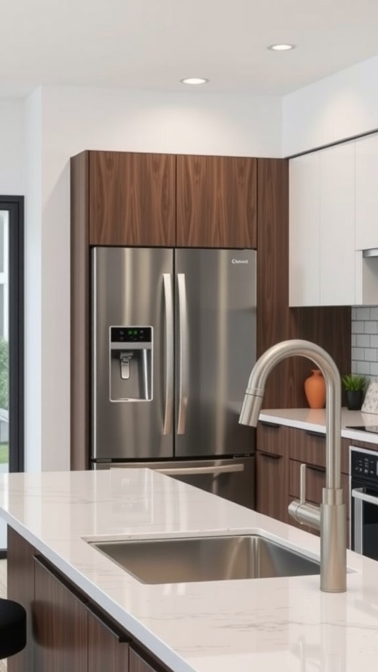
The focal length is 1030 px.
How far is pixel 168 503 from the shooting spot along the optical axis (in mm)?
2908

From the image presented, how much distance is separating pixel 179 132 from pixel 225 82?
396 millimetres

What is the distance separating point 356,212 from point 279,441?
1.23m

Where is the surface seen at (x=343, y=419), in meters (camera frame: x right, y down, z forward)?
(0.76, 0.41, 5.09)

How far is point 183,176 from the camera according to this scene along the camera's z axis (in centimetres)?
548

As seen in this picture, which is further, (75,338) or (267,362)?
(75,338)

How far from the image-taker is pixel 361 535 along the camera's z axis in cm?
455

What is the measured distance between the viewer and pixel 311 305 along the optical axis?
5.51 metres

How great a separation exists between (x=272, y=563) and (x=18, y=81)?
3817 mm

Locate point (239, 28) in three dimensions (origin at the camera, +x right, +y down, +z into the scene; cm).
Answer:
(22, -133, 447)

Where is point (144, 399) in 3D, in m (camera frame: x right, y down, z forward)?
(-0.23, 0.33, 5.35)

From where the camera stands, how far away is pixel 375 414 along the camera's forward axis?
17.6ft

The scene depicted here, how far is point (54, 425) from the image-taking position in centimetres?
567

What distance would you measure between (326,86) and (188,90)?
80 centimetres

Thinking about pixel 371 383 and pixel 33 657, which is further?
pixel 371 383

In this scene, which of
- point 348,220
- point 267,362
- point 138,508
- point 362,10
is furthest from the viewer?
point 348,220

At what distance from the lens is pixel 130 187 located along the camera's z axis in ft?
17.6

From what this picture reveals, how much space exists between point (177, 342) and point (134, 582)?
3.46 meters

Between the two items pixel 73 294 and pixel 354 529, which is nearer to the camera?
pixel 354 529

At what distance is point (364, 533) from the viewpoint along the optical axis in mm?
4535

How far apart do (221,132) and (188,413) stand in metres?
1.61

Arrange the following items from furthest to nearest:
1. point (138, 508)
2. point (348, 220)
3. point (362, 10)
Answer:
1. point (348, 220)
2. point (362, 10)
3. point (138, 508)

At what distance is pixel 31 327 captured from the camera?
234 inches
